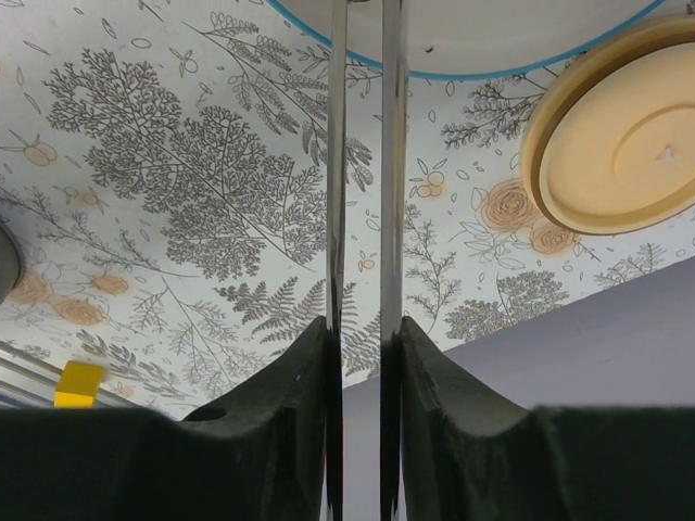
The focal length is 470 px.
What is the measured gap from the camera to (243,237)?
0.273 meters

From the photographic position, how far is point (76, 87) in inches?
8.16

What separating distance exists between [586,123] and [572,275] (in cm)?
12.6

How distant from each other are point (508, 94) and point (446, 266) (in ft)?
0.380

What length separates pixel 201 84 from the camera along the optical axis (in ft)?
0.682

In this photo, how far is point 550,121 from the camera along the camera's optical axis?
0.213m

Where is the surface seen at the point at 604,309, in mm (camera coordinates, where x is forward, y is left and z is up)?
(332, -187, -36)

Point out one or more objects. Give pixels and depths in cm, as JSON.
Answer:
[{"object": "cream round lid", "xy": [651, 125], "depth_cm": 21.6}]

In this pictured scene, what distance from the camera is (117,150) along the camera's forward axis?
0.754 ft

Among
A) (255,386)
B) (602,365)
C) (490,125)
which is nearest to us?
(255,386)

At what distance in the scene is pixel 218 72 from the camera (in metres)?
0.204

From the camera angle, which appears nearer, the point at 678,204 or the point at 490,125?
the point at 490,125

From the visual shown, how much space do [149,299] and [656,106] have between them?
0.305 m

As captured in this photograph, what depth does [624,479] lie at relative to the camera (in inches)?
1.16

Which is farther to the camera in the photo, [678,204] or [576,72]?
[678,204]

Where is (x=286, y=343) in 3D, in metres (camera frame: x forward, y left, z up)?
(0.351, 0.045, -0.062)

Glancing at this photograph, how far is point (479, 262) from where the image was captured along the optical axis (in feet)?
0.972

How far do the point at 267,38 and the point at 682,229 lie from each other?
0.268 meters
